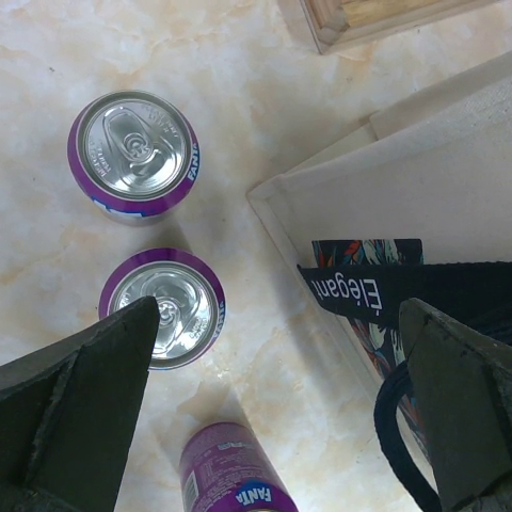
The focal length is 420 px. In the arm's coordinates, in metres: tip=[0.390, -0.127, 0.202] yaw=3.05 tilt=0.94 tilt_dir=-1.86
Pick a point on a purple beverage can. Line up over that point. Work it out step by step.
Purple beverage can: pixel (229, 475)
Spot straight below the gripper: (221, 290)
Gap right in the image ≈ -0.004 m
Gap up in the image ≈ -0.108 m
Image right, in the arm's axes = (cos(yaw), sin(yaw)) = (cos(3.05), sin(3.05)) = (-0.996, 0.091)
Image up, in the arm's axes = (-sin(yaw), cos(yaw)) = (-0.091, -0.996)
Move = gap right × image right + gap up × image up = -0.004 × (-0.996, 0.091) + (-0.108) × (-0.091, -0.996) = (0.014, 0.107) m
Goal = tip + move = (0.390, -0.127) + (0.014, 0.107) = (0.404, -0.020) m
Length of the move = √(0.014² + 0.107²) = 0.108 m
Lined up before moving (within 0.02 m)? 0.108 ≥ 0.02, so no
